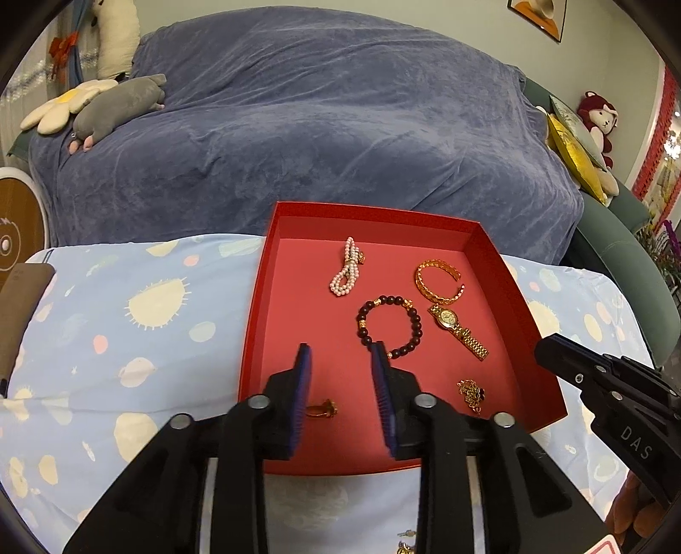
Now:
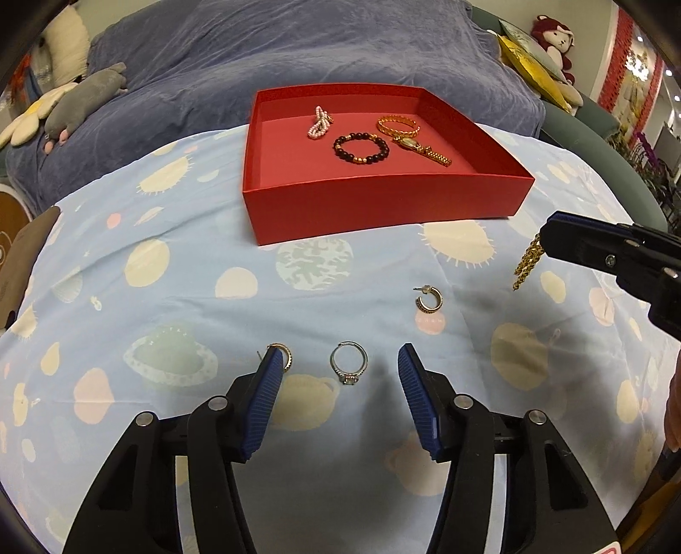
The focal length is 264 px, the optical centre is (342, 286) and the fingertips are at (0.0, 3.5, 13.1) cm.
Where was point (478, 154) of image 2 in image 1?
[516, 338]
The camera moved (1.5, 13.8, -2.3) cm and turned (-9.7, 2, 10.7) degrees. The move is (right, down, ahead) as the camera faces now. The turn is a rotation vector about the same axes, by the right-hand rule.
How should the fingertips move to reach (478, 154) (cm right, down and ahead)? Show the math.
Same point in image 1: (516, 338)
Lens distortion: too large to triangulate
Depth by eye ~ 24.0 cm
Right of the camera ~ 15.2 cm
Down from the camera ~ -14.7 cm
From the fingertips = (right, down, depth) - fingertips = (15.2, -14.7, 24.0) - (0.0, 3.5, 13.1) = (15.2, -18.2, 10.9) cm
If I closed now, would that point be between the fingertips? no
